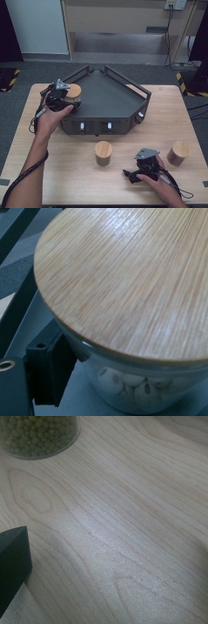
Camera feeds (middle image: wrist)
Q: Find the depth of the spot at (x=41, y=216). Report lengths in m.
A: Roughly 1.677 m
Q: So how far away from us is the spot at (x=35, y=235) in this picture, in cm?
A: Roughly 152.3 cm
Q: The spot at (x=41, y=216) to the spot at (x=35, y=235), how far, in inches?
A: Roughly 10.6 in
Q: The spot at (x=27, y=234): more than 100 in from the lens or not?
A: No
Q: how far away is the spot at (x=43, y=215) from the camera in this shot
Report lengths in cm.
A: Roughly 168.1 cm
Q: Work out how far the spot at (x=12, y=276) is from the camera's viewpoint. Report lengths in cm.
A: Roughly 127.9 cm
